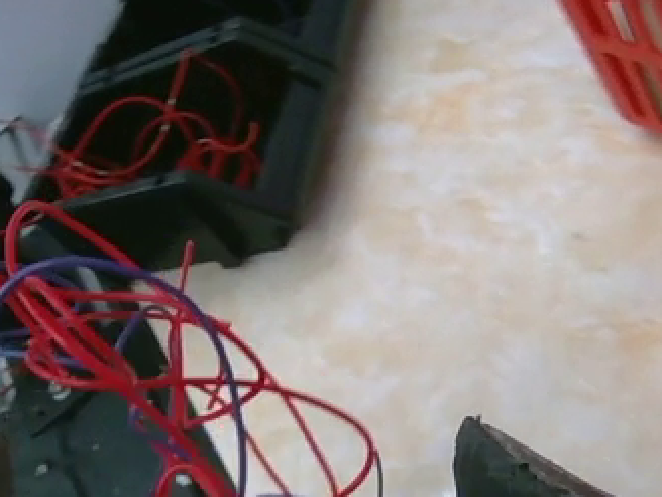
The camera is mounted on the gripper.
The spot at pixel (323, 176) sits deeper in the scene than the spot at pixel (475, 245), by 0.088 metres.
The spot at pixel (325, 314) sits deeper in the scene than the spot at pixel (582, 326), by 0.074 metres.
From the look of it, the spot at pixel (216, 110) is 0.518 metres from the camera.
The spot at pixel (582, 326) and the spot at pixel (216, 110) are 0.280 metres apart.
In this image, the depth of the spot at pixel (418, 5) is roughly 0.542 metres.
The spot at pixel (545, 1) has a depth from the camera of 0.482 metres.
The real-world distance between the spot at pixel (325, 314) and the spot at pixel (545, 1) is approximately 0.225 metres.
